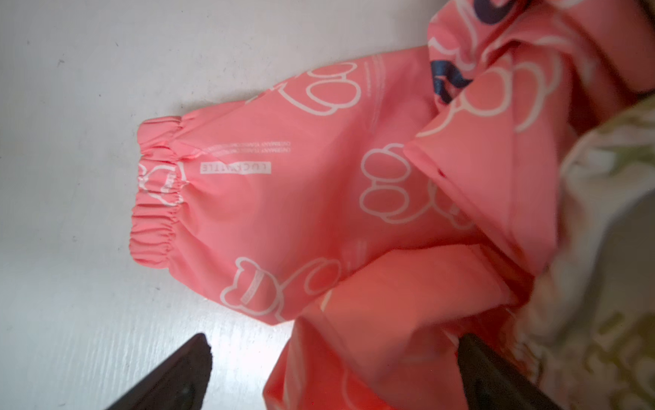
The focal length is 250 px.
Operator: I need to know: is the spot at x=390, y=133 nearer the camera than the spot at x=516, y=361 is? Write 1 for yes and 0 for no.
Robot: 0
Operator: please estimate depth for the spot at x=79, y=234
In inches, please.
Robot: Roughly 6 inches
Operator: what depth is the spot at x=148, y=281 at
In inches, please.
Robot: Roughly 6 inches
Operator: Camera distance of the spot at x=280, y=110 in inches?
Robot: Roughly 6 inches
Operator: From the spot at x=153, y=186, how far is the spot at x=79, y=234 in inches?
Robot: Roughly 2 inches
Operator: Is the spot at x=153, y=186 nearer than 10 inches to the camera or not? Write 1 for yes and 0 for no.
Robot: 1
Operator: Give the depth of the spot at x=192, y=45 relative to the camera. In inches, please.
Robot: Roughly 6 inches
Operator: need distance the spot at x=148, y=281 to the spot at x=390, y=133
In inches, please.
Robot: Roughly 7 inches
